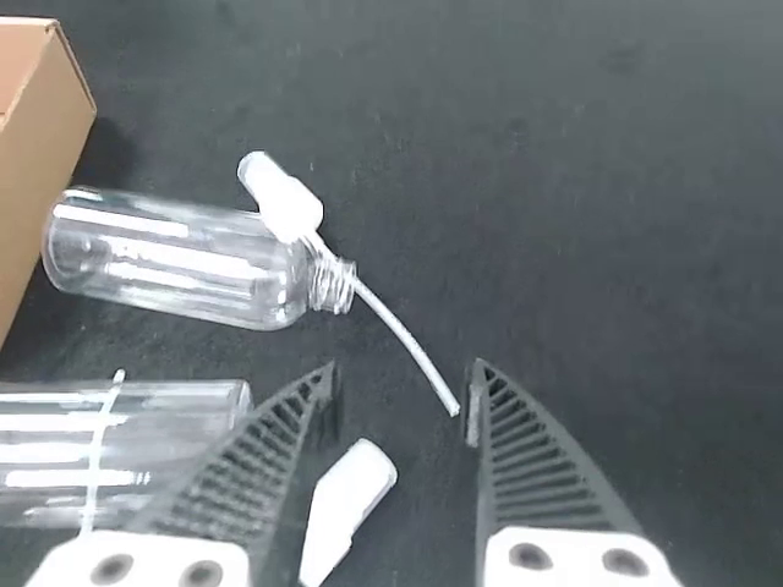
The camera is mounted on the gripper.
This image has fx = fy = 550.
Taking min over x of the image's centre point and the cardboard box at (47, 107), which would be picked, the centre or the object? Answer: The object.
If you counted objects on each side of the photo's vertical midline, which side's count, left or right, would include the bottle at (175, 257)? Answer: Left.
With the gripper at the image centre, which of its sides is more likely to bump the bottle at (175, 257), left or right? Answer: Left.
